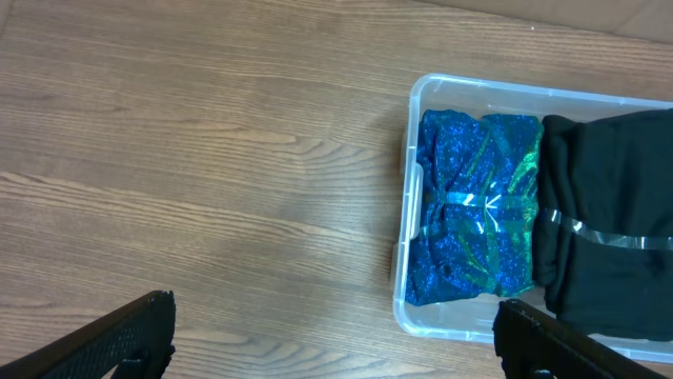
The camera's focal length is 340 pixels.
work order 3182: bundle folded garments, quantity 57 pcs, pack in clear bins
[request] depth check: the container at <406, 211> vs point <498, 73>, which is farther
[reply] point <498, 73>
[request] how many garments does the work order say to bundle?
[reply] the work order says 57 pcs.
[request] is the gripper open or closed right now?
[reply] the gripper is open, with its two black fingers spread wide apart.
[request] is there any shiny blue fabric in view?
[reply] yes, a sparkly folded bundle
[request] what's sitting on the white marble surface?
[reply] it's not white marble, it's brown wood grain
